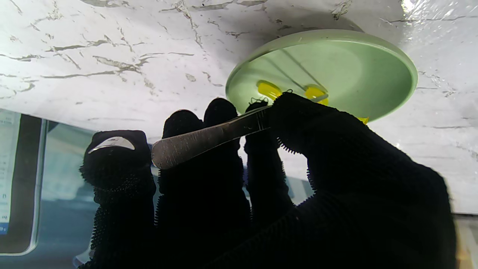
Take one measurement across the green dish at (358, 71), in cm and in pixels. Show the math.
True size ≈ 8.6 cm
Edge pixels: (235, 66), (417, 82)
Apparent size = sqrt((417 - 235)^2 + (82 - 66)^2) = 183 px
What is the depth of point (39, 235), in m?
0.389
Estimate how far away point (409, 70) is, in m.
0.089
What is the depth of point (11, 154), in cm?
41.3
